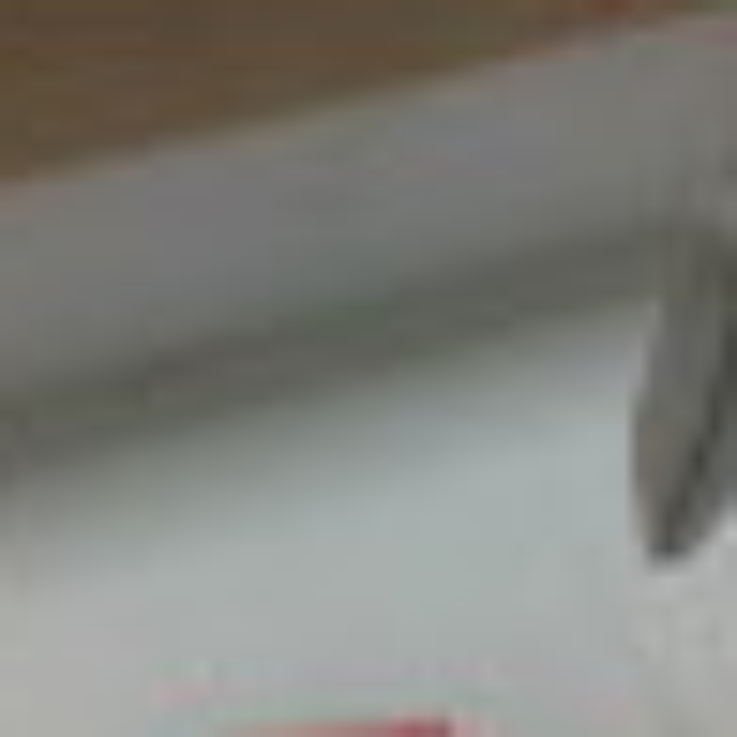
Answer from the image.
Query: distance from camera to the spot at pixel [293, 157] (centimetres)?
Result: The spot at pixel [293, 157] sits about 28.9 cm away.
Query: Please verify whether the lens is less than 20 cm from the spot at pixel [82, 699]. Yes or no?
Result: No
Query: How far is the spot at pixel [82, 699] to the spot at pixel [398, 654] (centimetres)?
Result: Around 5.4 cm.
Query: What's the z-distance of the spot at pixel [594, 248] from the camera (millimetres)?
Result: Depth: 336 mm.
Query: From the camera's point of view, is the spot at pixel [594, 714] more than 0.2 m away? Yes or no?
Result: Yes
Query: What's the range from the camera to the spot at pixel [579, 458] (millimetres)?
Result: Maybe 300 mm.
